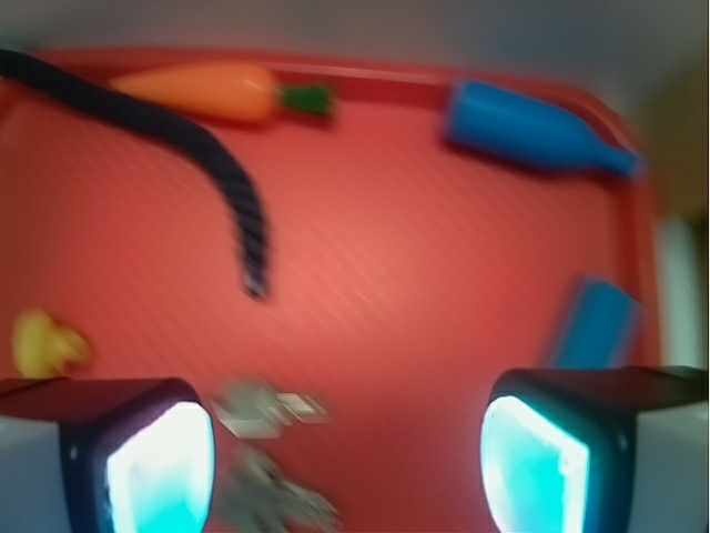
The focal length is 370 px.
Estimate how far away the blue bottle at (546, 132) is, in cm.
19.9
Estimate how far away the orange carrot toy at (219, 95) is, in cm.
21.6
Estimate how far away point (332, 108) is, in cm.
20.7
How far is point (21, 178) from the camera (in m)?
0.205
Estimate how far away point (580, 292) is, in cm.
20.2
